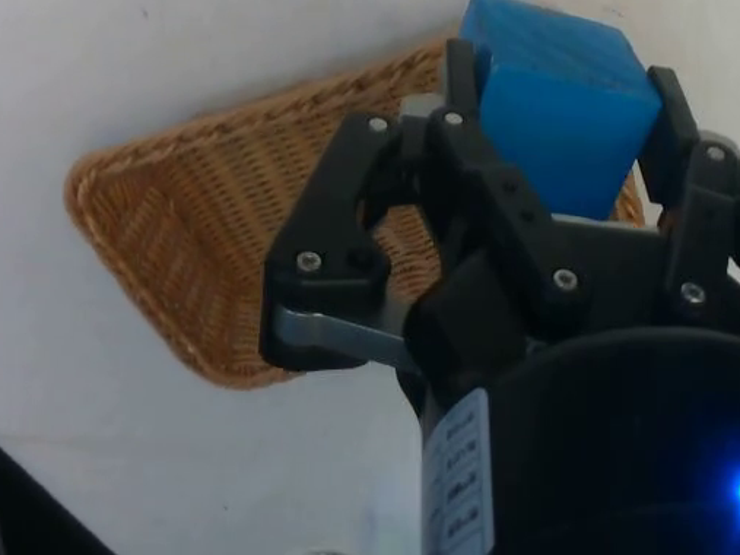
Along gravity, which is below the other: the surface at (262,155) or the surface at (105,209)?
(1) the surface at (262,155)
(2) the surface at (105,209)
1
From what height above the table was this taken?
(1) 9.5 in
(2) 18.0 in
2
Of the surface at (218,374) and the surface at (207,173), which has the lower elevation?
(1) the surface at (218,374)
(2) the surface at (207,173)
2
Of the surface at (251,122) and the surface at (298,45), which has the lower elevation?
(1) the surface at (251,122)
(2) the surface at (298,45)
2
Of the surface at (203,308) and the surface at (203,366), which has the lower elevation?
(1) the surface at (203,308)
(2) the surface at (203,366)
1
